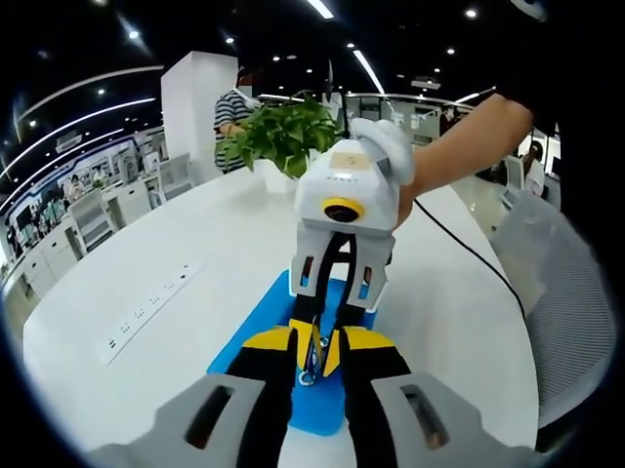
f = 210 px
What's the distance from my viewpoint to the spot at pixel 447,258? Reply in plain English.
In this image, the depth of the spot at pixel 447,258 is roughly 332 mm.
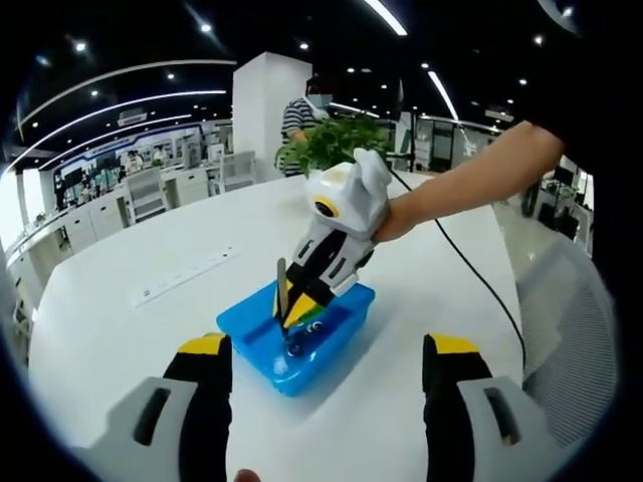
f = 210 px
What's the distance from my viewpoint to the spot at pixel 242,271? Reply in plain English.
In this image, the depth of the spot at pixel 242,271 is roughly 387 mm.
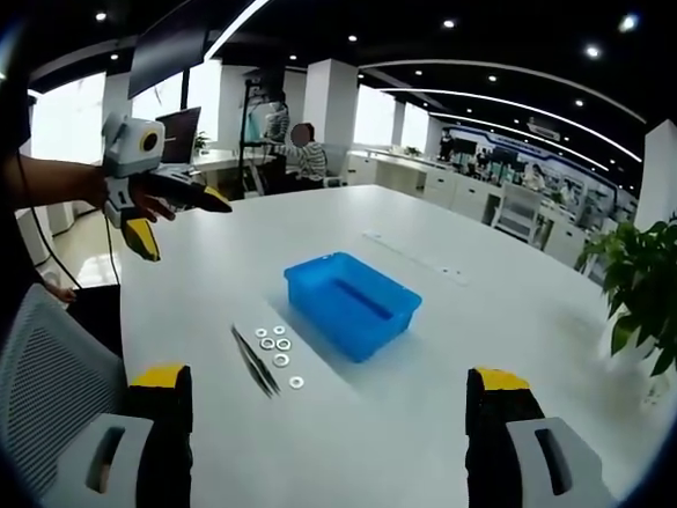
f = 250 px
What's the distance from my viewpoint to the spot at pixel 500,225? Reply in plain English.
In this image, the depth of the spot at pixel 500,225 is roughly 2097 mm.
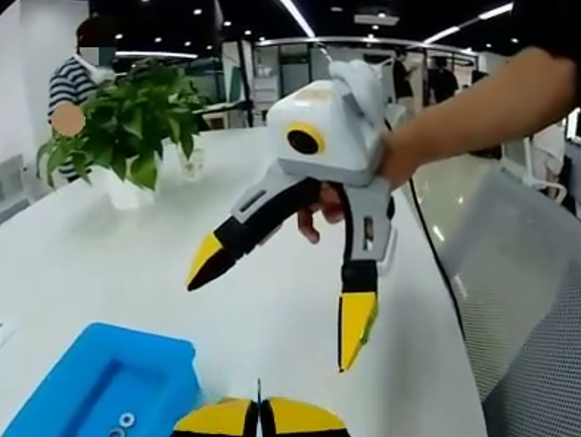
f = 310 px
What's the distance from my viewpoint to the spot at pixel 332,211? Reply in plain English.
In this image, the depth of the spot at pixel 332,211 is roughly 274 mm.
